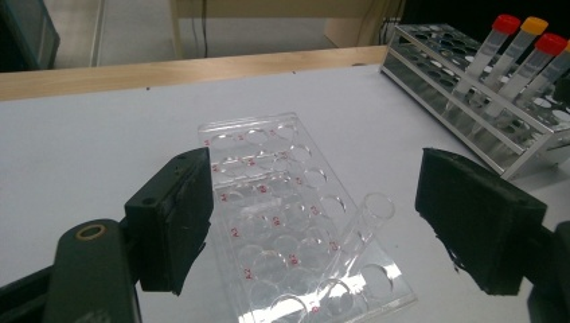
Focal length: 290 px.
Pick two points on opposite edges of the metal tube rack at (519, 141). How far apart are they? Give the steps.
True size ≈ 25.9 cm
Edge pixels: (402, 24), (560, 162)
Size in pixels = √((560 - 402)² + (162 - 24)²) = 210 px
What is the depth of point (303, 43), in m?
2.138
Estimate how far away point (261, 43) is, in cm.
204.4
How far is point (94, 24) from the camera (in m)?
1.949
